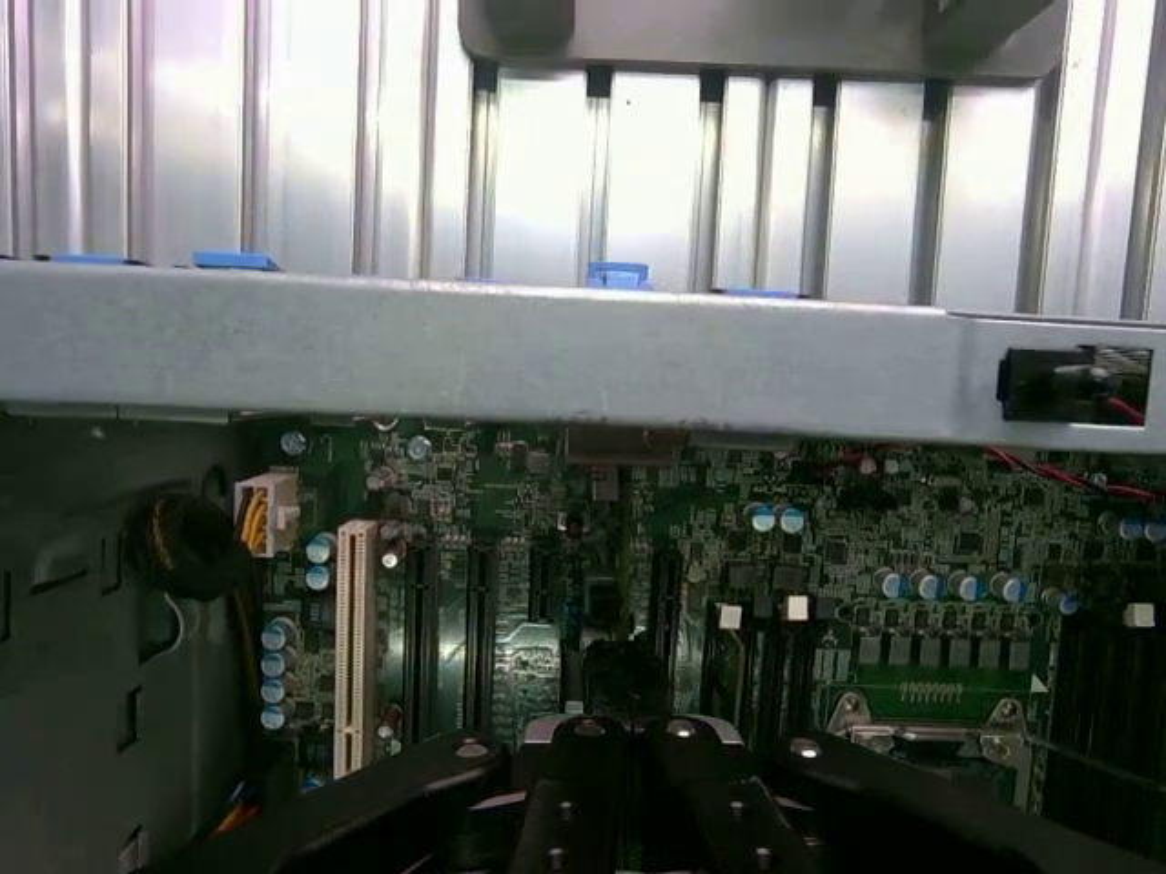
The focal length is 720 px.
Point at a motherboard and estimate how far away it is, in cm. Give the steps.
Pixel: (877, 596)
Endpoints: (264, 597), (1061, 625)
Apparent span = √((1061 − 264)² + (625 − 597)²) = 797 px
True span ≈ 27.3 cm
Depth = focal length × true span ÷ apparent span = 720 × 27.3 ÷ 797 = 24.7 cm
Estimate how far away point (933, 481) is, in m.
0.24
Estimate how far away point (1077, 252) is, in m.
0.26
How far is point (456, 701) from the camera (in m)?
0.24
